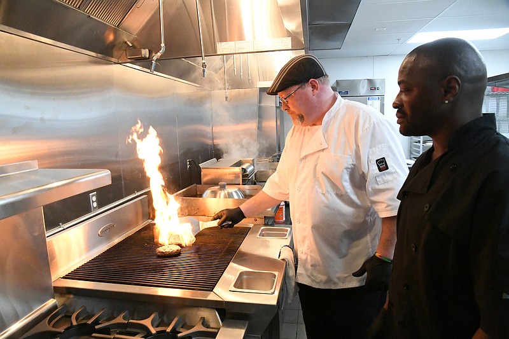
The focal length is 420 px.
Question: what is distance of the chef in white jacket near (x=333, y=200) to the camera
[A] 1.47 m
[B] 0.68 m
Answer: A

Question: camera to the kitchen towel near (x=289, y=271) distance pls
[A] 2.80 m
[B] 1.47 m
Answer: B

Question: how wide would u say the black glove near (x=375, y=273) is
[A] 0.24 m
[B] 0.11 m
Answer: B

